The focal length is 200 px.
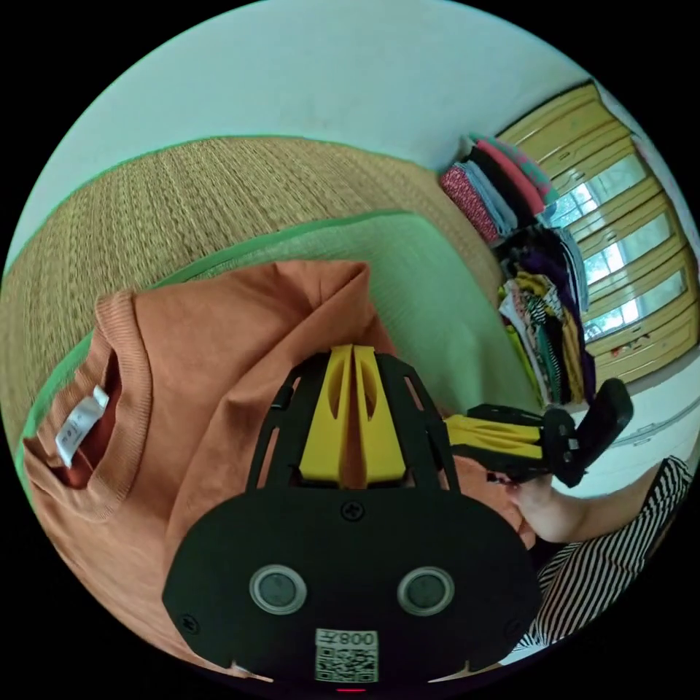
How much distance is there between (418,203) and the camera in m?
0.383

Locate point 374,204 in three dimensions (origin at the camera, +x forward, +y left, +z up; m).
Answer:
(0.281, -0.037, 0.249)

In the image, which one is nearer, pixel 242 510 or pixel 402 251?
pixel 242 510

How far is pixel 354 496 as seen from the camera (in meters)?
0.050

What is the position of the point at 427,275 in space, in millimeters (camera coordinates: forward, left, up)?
(281, -113, 121)

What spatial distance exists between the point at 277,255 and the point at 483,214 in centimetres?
76.3

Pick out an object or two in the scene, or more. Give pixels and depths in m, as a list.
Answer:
- orange long sleeve [219,379]: 0.105 m

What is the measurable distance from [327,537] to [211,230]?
0.222 m

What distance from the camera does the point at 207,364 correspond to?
0.103 metres

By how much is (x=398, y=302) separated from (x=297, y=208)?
161 mm

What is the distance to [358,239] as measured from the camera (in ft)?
0.718

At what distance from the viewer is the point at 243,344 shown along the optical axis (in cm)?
11.3

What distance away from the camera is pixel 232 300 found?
114mm

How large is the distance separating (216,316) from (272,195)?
0.176m

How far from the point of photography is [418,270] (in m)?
0.272

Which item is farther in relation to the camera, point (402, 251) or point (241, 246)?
point (402, 251)

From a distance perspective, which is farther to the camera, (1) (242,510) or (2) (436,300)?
(2) (436,300)

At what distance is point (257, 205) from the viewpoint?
0.169 meters
